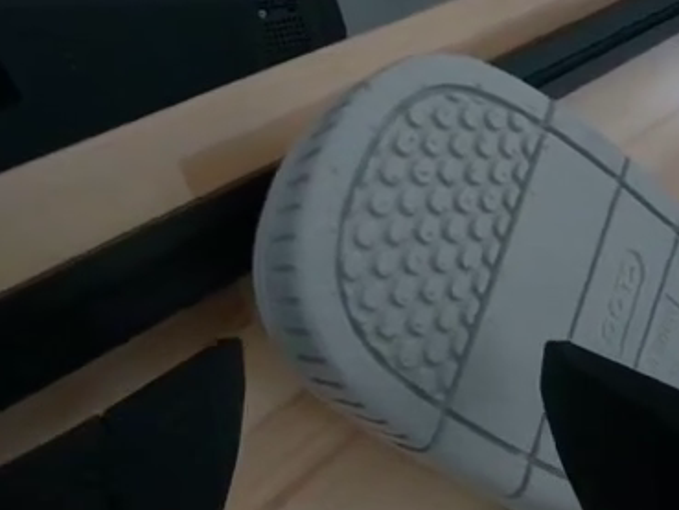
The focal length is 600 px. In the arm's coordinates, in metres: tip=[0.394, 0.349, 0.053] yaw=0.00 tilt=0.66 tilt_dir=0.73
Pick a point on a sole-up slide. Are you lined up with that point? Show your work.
Sole-up slide: pixel (484, 284)
Going straight down, the gripper lands at: (394, 374)
Offset right in the image ≈ 0.015 m
Offset up in the image ≈ 0.017 m
Image right, in the arm's axes = (cos(yaw), sin(yaw)) = (cos(0.00), sin(0.00)) = (1.000, 0.000)
Image up, in the arm's axes = (-sin(yaw), cos(yaw)) = (0.000, 1.000)
Move = offset right · image right + offset up · image up = 0.015 · (1.000, 0.000) + 0.017 · (0.000, 1.000) = (0.015, 0.017) m
Target = tip + move = (0.394, 0.349) + (0.015, 0.017) = (0.409, 0.366) m
Distance to move = √(0.015² + 0.017²) = 0.023 m
Lined up (within 0.02 m)? 0.023 ≥ 0.02, so no
